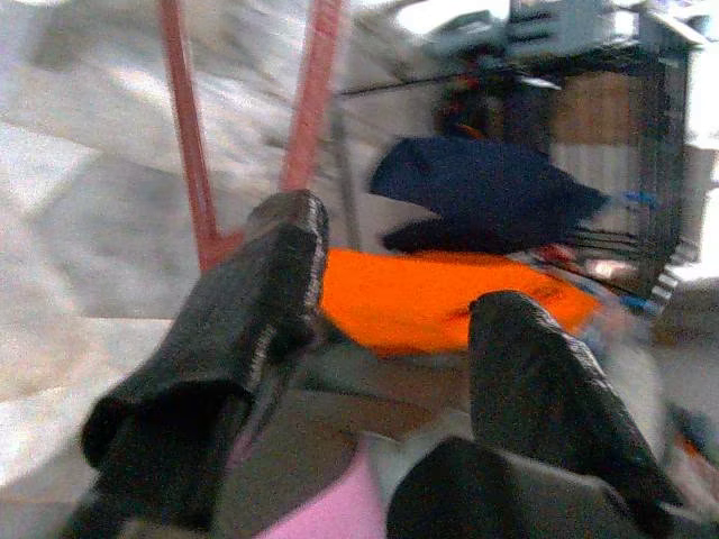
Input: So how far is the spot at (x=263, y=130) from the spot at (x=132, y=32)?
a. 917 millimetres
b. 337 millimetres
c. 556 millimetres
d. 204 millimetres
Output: b.
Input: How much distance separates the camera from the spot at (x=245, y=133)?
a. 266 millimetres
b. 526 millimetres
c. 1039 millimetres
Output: c.
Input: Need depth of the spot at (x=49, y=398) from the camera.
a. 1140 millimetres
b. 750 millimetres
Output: b.
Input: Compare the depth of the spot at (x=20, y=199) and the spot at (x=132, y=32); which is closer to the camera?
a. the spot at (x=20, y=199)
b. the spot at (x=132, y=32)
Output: a.
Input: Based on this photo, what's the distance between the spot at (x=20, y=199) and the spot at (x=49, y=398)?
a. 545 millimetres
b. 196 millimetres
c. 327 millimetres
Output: c.
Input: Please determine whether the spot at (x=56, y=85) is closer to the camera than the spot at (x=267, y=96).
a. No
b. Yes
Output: b.
